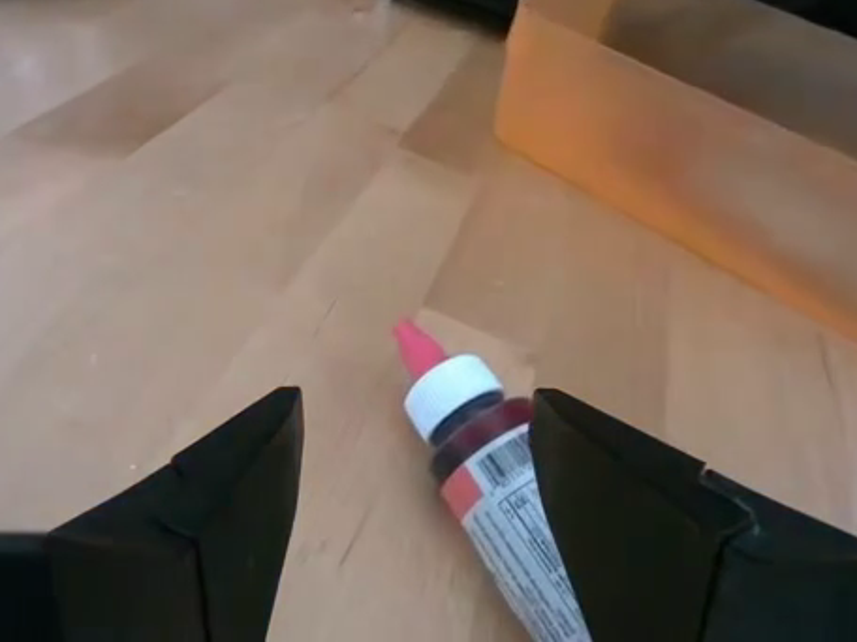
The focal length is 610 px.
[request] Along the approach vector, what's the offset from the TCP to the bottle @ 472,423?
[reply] Close to 44 mm.
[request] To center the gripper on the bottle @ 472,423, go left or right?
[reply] I'm going with right.
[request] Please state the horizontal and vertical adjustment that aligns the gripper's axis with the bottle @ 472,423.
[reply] Move 20 mm right and 28 mm down.
